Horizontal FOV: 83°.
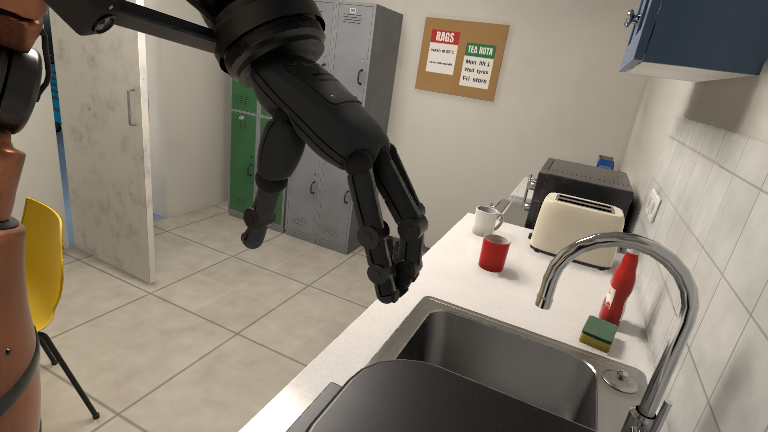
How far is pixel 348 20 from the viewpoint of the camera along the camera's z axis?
288.9 cm

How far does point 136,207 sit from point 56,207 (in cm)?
73.4

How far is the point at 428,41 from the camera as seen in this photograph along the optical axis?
10.276ft

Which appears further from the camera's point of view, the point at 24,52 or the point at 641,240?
the point at 641,240

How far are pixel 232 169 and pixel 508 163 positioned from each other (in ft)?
7.38

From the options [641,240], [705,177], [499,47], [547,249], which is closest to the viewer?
[641,240]

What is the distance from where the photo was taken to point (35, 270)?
163.8 centimetres

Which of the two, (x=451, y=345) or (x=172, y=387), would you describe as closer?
(x=451, y=345)

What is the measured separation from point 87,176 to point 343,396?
295.6 cm

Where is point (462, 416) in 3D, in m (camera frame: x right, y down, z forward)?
(0.056, 0.143, 0.308)

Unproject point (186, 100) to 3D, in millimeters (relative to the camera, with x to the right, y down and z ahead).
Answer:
(-1578, -923, 3447)

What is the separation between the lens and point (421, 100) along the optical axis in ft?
10.75

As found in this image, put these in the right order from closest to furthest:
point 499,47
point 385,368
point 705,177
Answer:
point 385,368 < point 705,177 < point 499,47

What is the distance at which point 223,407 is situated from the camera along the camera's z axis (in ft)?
5.98

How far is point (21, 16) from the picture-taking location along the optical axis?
45.4 centimetres

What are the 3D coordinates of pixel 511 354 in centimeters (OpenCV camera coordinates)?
(29.7, 32.2, 100.4)

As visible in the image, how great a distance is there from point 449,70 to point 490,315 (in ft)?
8.01

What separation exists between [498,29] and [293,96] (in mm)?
3057

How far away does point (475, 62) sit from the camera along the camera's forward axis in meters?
3.03

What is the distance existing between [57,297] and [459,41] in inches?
107.40

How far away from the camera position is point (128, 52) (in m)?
2.20

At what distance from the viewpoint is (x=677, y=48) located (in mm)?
871

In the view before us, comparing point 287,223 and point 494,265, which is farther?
point 287,223
